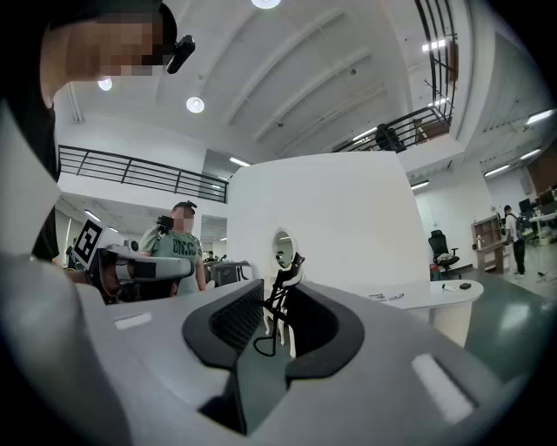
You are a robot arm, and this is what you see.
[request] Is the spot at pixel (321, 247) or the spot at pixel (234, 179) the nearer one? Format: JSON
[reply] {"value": "spot at pixel (321, 247)"}
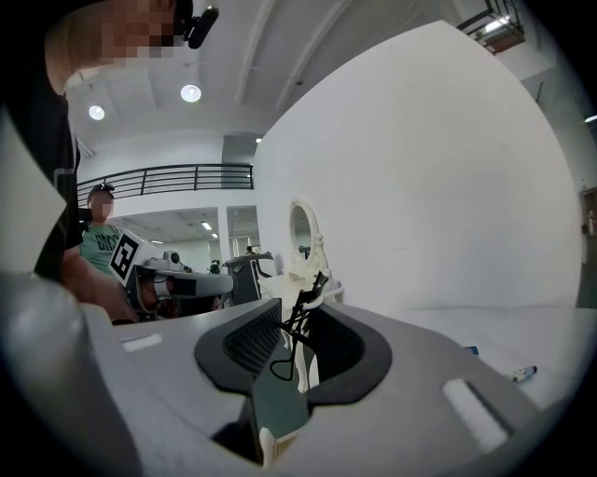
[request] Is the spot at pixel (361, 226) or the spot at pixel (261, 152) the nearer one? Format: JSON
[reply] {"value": "spot at pixel (361, 226)"}
